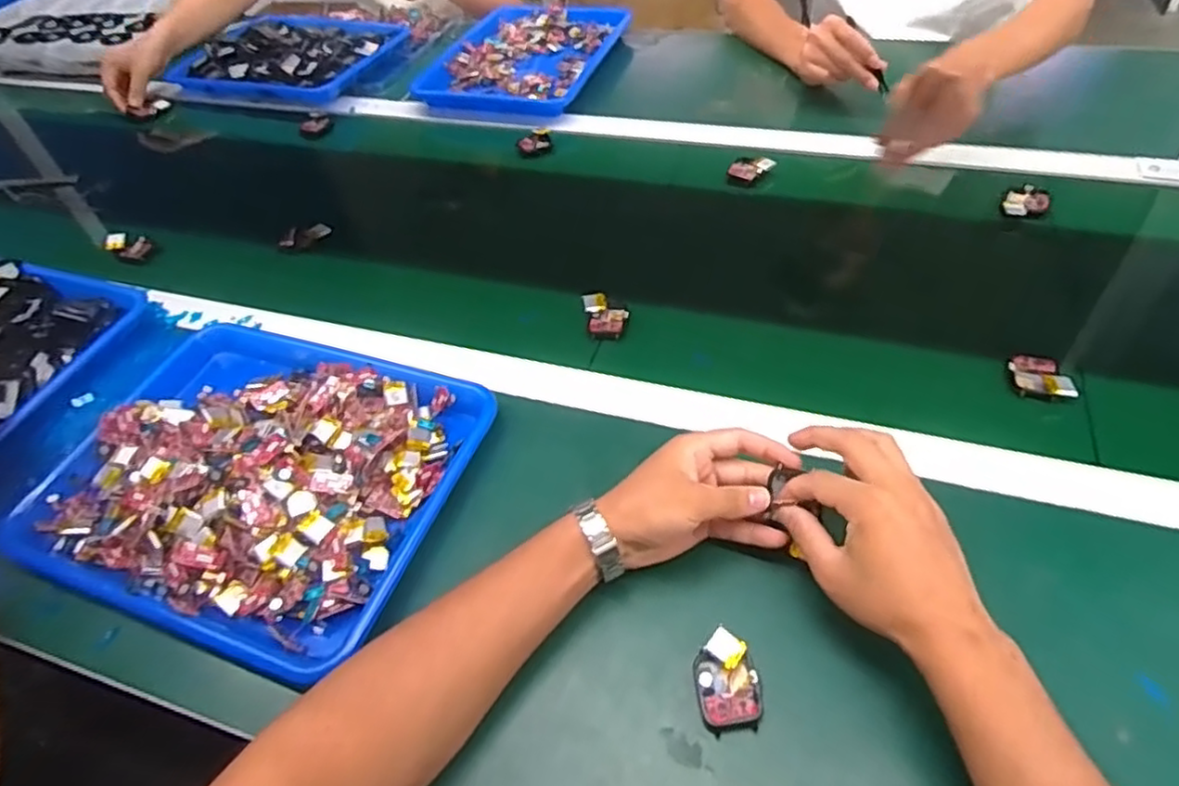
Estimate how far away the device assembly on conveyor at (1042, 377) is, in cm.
56.2
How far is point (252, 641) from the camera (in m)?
0.518
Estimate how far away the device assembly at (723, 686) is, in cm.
42.4
